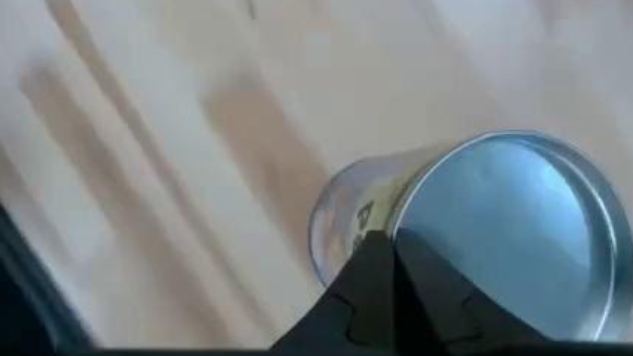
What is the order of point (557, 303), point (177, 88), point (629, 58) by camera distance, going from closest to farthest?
point (557, 303) → point (629, 58) → point (177, 88)

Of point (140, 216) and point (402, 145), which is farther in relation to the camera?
point (140, 216)

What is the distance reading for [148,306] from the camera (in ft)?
0.887

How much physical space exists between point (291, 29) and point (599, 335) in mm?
182

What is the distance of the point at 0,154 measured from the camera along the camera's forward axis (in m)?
0.267

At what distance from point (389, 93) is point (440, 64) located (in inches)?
1.07

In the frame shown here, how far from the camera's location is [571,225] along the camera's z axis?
121 millimetres

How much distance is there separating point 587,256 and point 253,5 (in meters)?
0.185

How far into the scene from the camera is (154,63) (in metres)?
0.249

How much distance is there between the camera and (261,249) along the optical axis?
0.254 m

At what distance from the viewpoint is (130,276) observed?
269mm

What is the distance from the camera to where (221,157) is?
251 mm

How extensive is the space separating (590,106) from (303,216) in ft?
0.483

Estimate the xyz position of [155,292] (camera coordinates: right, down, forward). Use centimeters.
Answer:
(-8.8, 6.3, 26.8)

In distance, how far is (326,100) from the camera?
9.35 inches

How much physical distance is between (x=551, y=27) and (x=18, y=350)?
0.328 m

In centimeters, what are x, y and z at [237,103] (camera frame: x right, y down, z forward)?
(-3.9, -3.8, 24.5)

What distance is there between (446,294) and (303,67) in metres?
0.181

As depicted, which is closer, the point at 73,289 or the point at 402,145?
the point at 402,145

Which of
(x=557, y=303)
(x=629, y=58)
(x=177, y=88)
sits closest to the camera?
(x=557, y=303)

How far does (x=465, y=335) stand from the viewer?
2.41 inches

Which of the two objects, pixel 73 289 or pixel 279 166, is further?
pixel 73 289

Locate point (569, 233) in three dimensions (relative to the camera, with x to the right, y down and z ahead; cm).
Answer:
(6.5, 1.4, 12.1)
